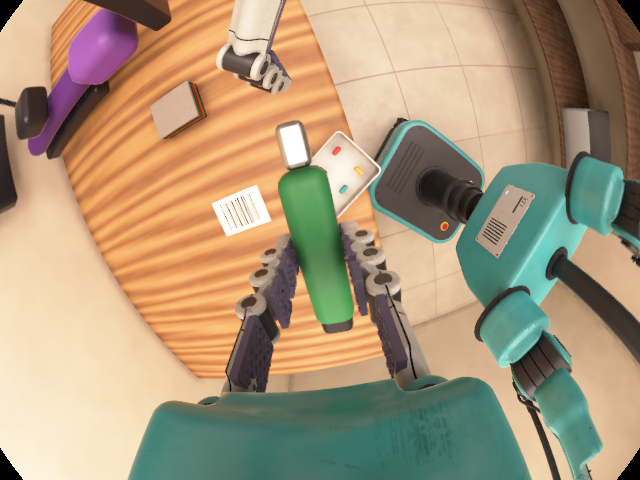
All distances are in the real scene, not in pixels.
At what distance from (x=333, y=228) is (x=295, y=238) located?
0.080 ft

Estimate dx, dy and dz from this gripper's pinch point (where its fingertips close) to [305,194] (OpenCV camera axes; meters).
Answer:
(-0.008, -0.035, -0.020)

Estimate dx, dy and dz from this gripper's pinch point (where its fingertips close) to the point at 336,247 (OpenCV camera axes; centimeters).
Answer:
(1.1, -0.4, -0.5)

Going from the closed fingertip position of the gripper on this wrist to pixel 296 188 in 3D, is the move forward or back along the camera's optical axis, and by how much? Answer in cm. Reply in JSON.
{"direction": "back", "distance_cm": 2.2}

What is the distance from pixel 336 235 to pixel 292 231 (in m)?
0.03

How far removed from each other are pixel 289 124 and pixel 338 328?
15.1cm

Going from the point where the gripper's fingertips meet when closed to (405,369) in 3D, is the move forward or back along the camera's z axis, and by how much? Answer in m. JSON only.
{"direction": "back", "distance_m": 0.091}

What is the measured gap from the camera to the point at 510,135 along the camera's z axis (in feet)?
3.38

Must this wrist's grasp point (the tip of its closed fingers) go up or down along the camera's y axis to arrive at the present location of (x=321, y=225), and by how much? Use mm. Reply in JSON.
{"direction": "up", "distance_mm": 18}

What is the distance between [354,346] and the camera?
0.63 meters

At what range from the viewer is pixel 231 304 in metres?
0.56

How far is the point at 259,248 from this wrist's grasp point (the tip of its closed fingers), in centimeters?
36.6

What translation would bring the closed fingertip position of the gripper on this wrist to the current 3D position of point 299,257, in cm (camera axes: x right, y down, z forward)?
(-1.3, 0.2, -0.1)

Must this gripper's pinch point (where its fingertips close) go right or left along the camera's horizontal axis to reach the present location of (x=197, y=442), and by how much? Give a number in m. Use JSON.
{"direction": "left", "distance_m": 0.025}

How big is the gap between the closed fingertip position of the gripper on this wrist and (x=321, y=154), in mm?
306

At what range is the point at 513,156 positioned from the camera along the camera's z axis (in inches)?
42.75

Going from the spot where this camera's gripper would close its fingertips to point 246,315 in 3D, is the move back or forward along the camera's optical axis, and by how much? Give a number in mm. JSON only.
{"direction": "back", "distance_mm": 60}

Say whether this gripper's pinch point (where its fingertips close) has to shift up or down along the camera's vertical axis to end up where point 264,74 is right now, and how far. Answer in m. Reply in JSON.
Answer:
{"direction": "up", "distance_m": 0.093}

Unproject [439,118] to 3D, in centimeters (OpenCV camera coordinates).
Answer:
(66.2, -67.3, 103.2)

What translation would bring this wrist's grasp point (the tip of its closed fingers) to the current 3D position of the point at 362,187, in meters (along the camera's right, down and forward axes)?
(0.081, -0.108, 0.273)
